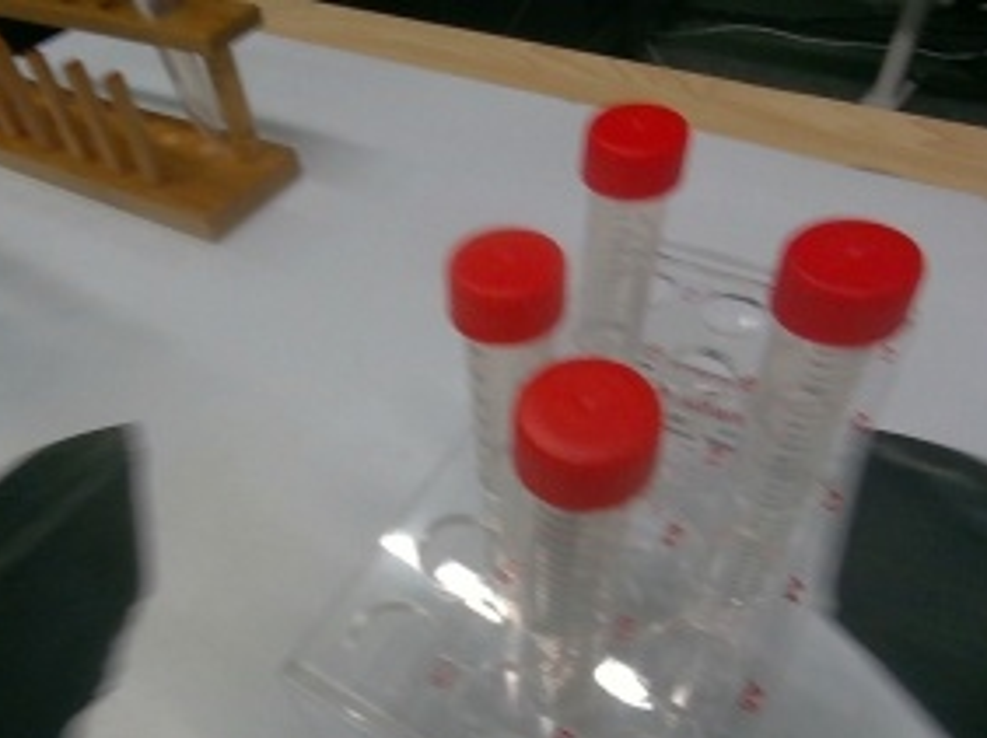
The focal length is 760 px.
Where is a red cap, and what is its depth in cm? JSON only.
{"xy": [586, 414], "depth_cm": 10.4}
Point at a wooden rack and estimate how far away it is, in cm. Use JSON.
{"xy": [61, 127], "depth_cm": 38.9}
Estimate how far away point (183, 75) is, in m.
0.364
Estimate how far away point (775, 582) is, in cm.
14.5
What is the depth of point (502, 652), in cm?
14.5
